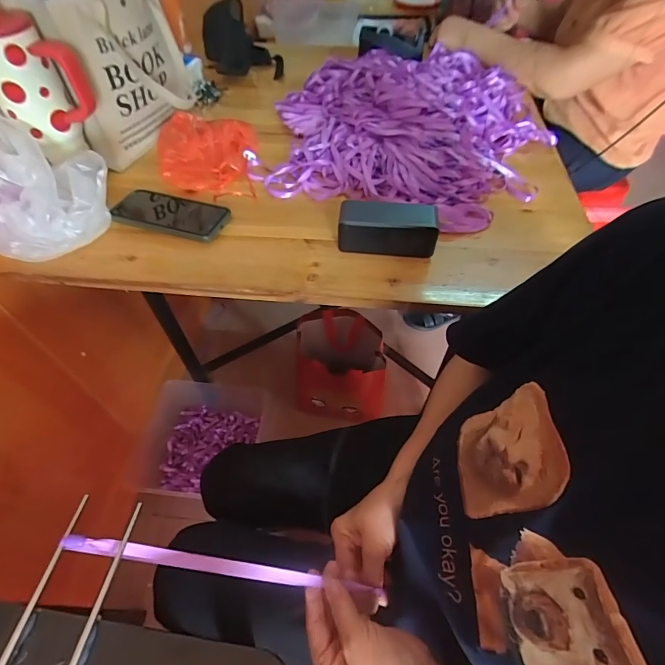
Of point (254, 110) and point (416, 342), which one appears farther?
point (416, 342)

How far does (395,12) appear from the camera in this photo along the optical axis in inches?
80.98

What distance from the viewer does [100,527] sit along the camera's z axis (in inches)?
33.56

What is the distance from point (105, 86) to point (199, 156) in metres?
0.16

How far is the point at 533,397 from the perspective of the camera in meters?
0.28

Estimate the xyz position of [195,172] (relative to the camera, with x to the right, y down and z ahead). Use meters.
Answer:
(-0.227, -0.263, 0.640)

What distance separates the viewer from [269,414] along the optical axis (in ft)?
3.88

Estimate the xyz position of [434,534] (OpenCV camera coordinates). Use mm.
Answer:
(90, 179, 344)

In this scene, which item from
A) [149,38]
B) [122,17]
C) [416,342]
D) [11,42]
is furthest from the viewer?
[416,342]

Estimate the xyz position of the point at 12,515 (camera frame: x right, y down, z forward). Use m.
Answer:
(-0.521, 0.299, 0.632)

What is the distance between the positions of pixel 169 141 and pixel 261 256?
0.29m

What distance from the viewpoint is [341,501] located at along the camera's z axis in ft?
1.84

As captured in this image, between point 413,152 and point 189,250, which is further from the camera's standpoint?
point 413,152

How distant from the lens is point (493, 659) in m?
0.26

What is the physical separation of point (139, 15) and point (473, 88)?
563 mm

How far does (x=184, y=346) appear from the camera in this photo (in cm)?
106.0

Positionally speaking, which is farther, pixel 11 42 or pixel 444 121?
pixel 444 121

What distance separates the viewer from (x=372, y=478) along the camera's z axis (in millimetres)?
563

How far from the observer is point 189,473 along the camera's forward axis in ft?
3.39

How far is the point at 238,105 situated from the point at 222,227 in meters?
0.41

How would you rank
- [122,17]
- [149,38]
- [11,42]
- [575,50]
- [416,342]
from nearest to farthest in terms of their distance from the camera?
[11,42], [122,17], [149,38], [575,50], [416,342]

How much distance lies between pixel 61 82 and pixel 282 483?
65.8 cm

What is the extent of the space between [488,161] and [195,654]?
709mm
